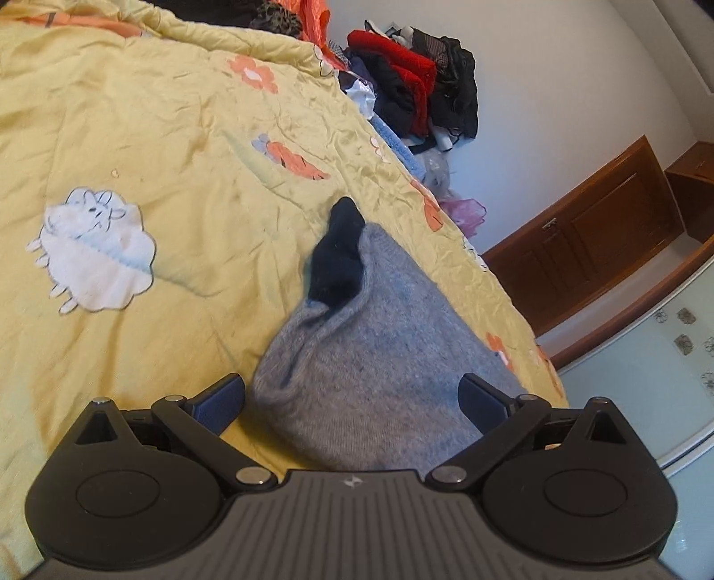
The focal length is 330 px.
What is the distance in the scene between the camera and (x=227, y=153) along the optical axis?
0.233 metres

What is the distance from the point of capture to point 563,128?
6.009 ft

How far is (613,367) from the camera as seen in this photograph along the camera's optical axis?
45.40 inches

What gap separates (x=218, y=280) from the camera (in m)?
0.165

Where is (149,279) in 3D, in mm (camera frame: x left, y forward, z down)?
(93, 133, -8)

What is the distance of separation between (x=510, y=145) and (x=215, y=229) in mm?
2446

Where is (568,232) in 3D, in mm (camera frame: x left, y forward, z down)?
(-1655, 2125, -494)

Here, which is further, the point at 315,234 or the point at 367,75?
the point at 367,75

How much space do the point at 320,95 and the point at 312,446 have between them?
577 mm

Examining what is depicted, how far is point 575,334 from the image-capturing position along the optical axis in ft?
7.362

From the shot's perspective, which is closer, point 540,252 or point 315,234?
point 315,234

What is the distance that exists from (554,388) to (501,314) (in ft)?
1.028

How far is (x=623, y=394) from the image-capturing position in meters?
1.006

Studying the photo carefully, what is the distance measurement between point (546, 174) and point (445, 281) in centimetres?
219.6

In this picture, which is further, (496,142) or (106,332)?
(496,142)

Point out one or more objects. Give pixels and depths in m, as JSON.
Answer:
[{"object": "sweater", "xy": [371, 357], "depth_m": 0.215}]

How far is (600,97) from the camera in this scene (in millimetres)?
1610

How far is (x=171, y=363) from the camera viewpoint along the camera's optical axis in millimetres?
123
